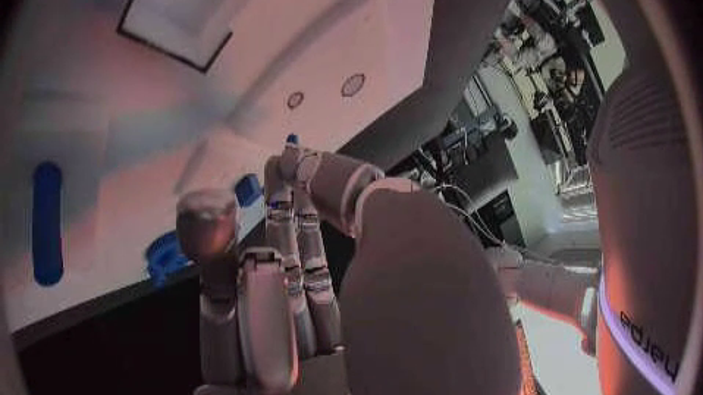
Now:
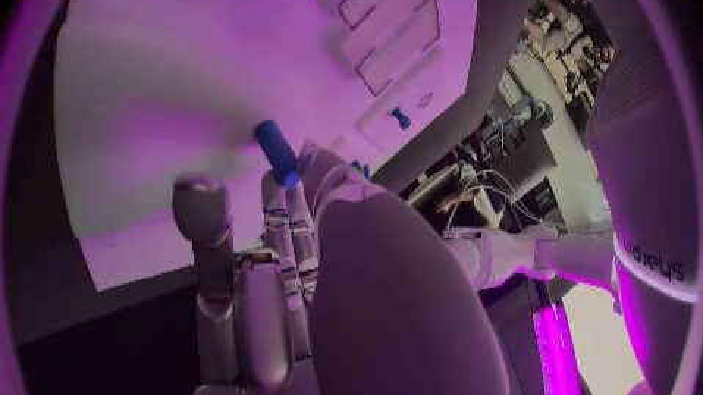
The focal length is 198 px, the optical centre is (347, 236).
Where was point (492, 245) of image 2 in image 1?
hidden
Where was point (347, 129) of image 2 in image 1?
[212, 133]
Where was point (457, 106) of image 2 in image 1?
[412, 103]
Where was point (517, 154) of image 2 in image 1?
[478, 164]
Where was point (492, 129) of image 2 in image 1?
[455, 137]
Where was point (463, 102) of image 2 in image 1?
[420, 99]
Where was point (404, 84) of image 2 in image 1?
[300, 52]
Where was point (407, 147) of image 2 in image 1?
[342, 152]
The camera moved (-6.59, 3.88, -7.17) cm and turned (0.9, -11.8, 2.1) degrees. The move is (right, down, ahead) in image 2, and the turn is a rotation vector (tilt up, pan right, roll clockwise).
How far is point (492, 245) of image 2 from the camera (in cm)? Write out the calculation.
In image 1: hidden, so can't triangulate
Depth by eye ≈ 34.6 cm
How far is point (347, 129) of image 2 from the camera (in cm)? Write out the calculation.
In image 1: (212, 133)
Lens distortion: too large to triangulate
Depth by eye ≈ 19.2 cm
